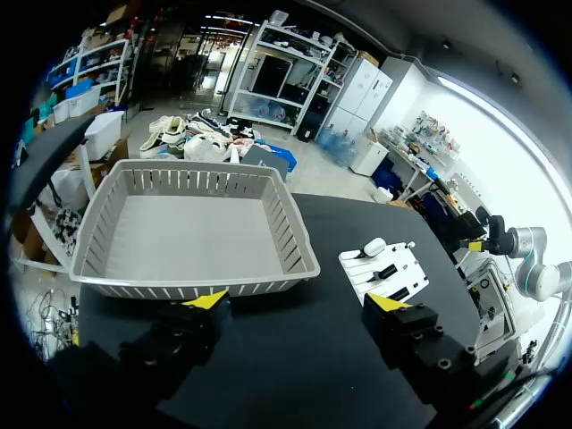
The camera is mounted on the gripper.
How far off is pixel x=307, y=304 from the grey slotted basket at x=196, y=288? Measure in m. (Use null if it's out of view.)
about 0.182 m
how far away is pixel x=356, y=264 from the camera in this shot
Measure in m.
about 0.387 m
Report the point-to-point distance between pixel x=232, y=345 and the case at x=374, y=244. Measure in m. (Use null if it's out of view.)
about 0.326 m
